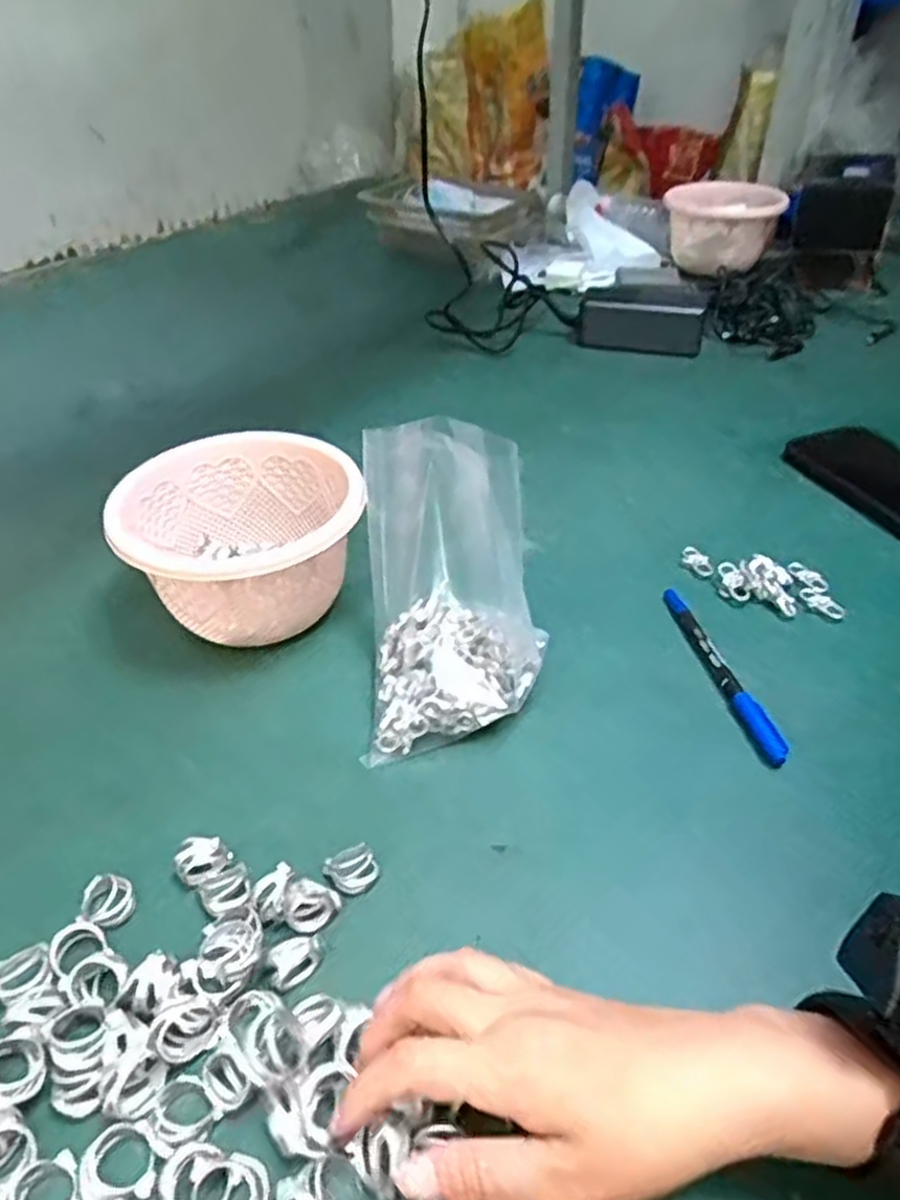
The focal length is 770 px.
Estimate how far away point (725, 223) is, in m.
0.944
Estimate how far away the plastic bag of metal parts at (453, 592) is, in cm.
42.6
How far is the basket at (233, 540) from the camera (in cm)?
49.7
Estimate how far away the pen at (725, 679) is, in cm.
45.9
